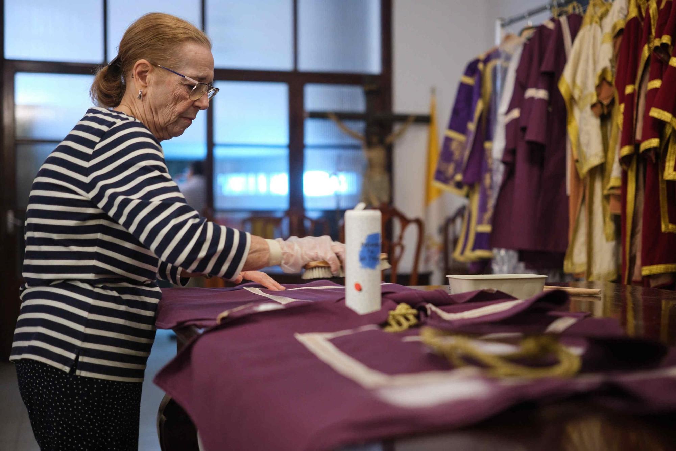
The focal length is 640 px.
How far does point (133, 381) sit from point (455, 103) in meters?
2.99

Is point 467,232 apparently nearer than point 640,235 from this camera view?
No

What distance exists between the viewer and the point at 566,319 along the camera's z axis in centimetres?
89

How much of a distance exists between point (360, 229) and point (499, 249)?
8.22 ft

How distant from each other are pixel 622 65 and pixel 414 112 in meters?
2.66

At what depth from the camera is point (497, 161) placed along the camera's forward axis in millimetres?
3346

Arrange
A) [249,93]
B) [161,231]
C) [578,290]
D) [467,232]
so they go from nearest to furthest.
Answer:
[161,231], [578,290], [467,232], [249,93]

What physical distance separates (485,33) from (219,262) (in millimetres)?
4735

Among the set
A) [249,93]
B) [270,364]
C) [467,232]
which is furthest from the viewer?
[249,93]

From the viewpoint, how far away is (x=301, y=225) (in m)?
4.19

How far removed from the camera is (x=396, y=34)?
16.8ft

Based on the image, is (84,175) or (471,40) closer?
(84,175)

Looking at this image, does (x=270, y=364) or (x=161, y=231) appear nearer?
(x=270, y=364)

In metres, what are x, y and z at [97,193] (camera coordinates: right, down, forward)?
(-0.43, -0.06, 1.16)

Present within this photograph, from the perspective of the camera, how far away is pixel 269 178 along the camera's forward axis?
195 inches

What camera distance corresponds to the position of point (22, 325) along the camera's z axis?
125 cm

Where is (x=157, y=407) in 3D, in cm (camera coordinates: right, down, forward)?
(-89, 90, 318)

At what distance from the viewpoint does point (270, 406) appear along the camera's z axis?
0.58m

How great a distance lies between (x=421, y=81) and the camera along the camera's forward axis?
5.16 meters

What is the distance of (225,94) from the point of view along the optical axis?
4.88 m

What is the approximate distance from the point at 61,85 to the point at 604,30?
3.67 meters

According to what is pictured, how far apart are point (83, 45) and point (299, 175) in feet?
6.02

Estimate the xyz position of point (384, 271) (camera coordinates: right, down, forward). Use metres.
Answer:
(0.26, 0.26, 3.62)
